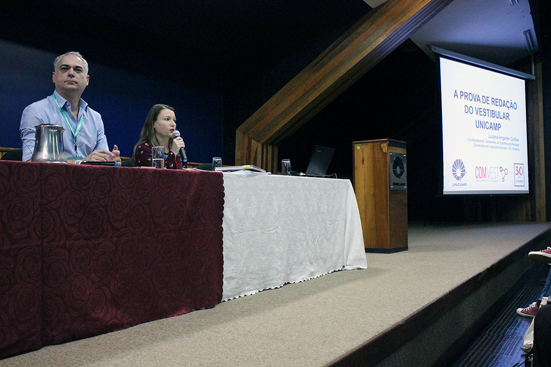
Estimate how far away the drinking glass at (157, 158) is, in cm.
168.0
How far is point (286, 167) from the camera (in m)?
2.457
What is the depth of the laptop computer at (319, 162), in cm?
293.4
